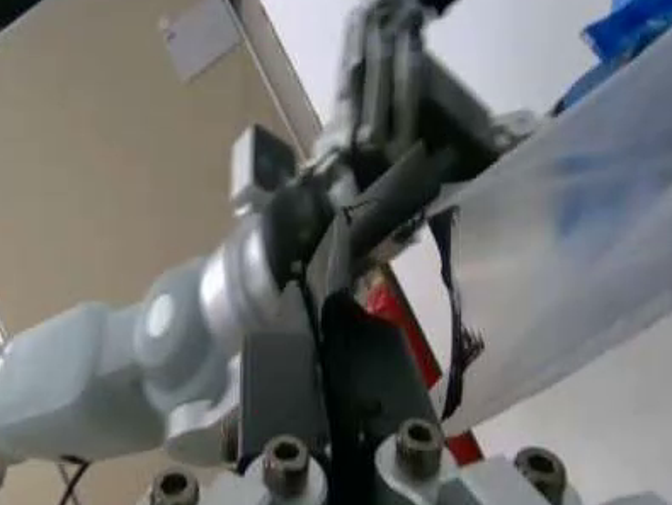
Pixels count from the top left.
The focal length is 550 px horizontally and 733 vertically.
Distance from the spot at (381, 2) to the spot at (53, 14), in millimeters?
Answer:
about 2271 millimeters
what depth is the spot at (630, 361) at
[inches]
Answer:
about 23.6 inches
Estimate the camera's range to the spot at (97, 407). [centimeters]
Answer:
about 35.5 centimeters
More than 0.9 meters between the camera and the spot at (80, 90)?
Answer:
yes
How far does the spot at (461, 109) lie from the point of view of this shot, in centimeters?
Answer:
about 24.9 centimeters
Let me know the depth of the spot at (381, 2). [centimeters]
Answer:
about 23.0 centimeters
